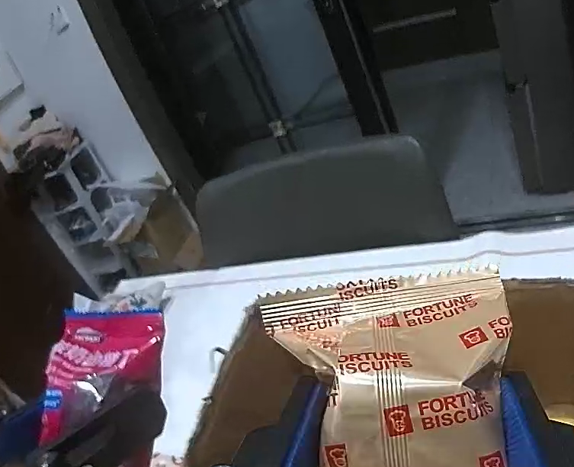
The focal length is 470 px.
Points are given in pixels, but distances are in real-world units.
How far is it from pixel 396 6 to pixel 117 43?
2.11m

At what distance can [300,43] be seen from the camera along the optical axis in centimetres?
143.0

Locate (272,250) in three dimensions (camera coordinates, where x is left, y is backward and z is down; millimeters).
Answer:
(21, -677, 24)

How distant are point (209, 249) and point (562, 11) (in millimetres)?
1240

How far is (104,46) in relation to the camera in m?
1.53

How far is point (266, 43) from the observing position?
4.818 feet

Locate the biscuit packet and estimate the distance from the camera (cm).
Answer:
(403, 410), 11.0 cm

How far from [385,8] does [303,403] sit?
332.5 cm

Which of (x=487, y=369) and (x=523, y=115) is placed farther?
(x=523, y=115)

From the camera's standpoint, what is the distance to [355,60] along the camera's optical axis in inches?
53.88

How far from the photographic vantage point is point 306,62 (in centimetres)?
146.7

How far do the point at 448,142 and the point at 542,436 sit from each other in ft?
7.66

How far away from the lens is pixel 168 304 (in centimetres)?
70.8

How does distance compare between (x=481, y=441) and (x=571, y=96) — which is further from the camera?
(x=571, y=96)

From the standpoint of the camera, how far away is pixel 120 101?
5.427ft

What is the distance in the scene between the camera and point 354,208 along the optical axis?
60.0 centimetres

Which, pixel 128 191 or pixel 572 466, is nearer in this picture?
pixel 572 466

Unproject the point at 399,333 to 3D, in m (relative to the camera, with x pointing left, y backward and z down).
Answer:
(-0.029, -0.120, 0.027)
